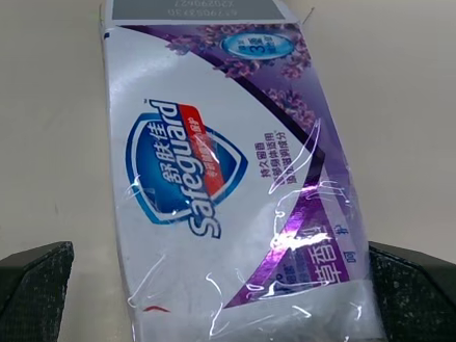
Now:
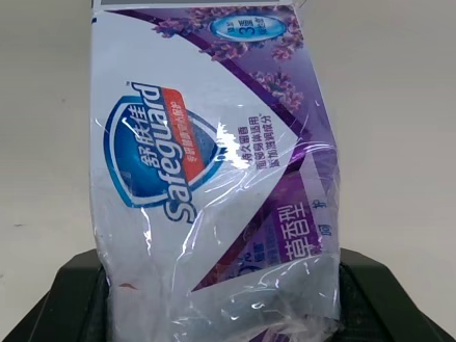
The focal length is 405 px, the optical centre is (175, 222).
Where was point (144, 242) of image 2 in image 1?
moved
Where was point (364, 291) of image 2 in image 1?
on the gripper
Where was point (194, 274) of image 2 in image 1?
moved
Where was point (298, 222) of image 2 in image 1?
moved
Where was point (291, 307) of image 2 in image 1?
moved
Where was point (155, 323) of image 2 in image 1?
moved
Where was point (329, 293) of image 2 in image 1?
moved
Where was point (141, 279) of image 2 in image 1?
moved
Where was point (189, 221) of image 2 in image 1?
moved
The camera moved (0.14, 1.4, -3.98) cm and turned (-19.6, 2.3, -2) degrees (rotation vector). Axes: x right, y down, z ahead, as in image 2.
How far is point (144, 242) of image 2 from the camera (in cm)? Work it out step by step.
Match in image 1: it moved, so can't triangulate
Estimated depth ~ 7.8 cm
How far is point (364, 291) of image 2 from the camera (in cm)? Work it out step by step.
Match in image 1: it moves with the camera, so can't triangulate
Estimated depth ~ 7.0 cm
